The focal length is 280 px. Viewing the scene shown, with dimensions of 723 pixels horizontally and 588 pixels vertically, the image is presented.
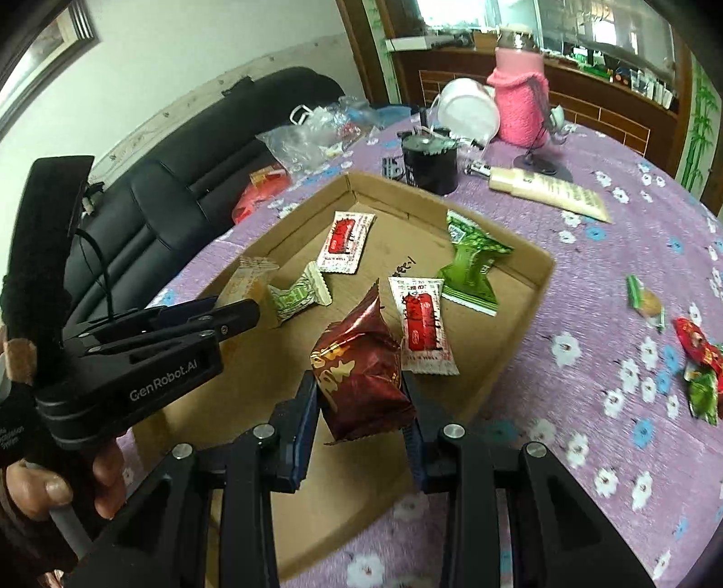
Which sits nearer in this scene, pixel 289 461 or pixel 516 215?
pixel 289 461

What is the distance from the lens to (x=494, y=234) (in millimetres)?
171

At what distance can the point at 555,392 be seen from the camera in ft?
0.450

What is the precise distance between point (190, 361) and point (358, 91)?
1.694 meters

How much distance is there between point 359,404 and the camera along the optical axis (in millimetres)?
91

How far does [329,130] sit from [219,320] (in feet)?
3.248

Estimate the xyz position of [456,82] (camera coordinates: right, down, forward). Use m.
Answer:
(0.138, -0.307, 0.303)

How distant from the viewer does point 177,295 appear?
0.266m

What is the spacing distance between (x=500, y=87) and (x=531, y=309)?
1.018 ft

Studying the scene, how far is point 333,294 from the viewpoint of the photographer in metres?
0.214

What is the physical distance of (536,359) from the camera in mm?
154

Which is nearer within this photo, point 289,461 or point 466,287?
point 289,461

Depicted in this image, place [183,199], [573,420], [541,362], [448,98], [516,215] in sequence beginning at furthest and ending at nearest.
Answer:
[183,199]
[448,98]
[516,215]
[541,362]
[573,420]

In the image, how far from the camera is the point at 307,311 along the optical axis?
210mm

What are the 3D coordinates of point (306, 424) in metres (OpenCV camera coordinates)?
(-0.018, 0.042, 0.083)

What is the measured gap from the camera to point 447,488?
0.062 meters

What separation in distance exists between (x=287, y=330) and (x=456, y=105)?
0.329 meters

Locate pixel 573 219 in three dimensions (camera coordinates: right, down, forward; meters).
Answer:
(0.211, -0.076, 0.213)

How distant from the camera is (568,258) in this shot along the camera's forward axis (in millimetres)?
189

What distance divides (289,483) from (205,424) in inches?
6.31

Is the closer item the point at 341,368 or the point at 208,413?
the point at 341,368

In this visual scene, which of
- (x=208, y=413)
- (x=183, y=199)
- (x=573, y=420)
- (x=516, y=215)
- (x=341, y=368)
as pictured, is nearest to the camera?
(x=341, y=368)

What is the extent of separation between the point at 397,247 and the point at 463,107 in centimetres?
22.7
